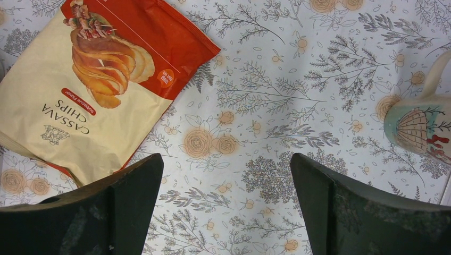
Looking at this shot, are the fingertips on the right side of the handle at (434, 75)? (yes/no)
No
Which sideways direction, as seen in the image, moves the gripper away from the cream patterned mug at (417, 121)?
left
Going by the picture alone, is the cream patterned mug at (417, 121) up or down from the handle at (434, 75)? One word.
down
